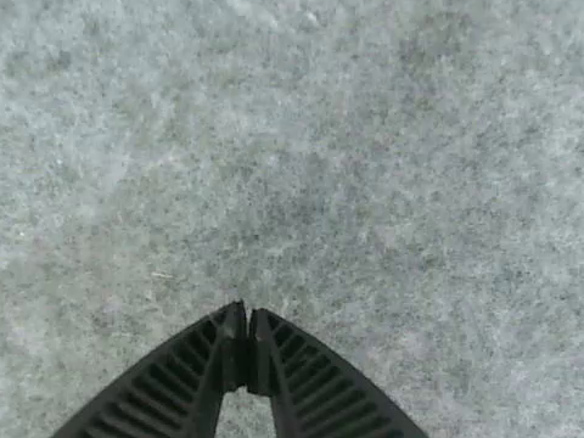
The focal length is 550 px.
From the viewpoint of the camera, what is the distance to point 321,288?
14.5cm

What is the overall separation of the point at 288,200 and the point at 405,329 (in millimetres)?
47

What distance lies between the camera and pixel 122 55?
13.7cm

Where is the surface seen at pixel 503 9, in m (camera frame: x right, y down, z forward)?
(0.055, -0.055, 0.149)

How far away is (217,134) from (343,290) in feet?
0.171

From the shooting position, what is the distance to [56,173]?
0.136m

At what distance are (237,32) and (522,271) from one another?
99 millimetres

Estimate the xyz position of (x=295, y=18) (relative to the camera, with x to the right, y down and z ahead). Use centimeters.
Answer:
(0.1, -5.1, 14.2)

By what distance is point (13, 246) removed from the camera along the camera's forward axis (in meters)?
0.135

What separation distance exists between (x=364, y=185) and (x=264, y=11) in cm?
5.1

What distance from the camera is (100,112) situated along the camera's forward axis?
13.7cm

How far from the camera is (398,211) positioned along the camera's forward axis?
148 millimetres

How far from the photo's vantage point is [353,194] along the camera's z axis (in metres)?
0.146

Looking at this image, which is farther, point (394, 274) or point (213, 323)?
point (394, 274)

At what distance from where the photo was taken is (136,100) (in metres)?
0.138

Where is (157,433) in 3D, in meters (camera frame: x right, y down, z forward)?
(-0.022, 0.035, 0.090)

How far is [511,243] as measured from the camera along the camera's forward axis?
0.500ft

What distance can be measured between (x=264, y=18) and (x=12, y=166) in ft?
0.238
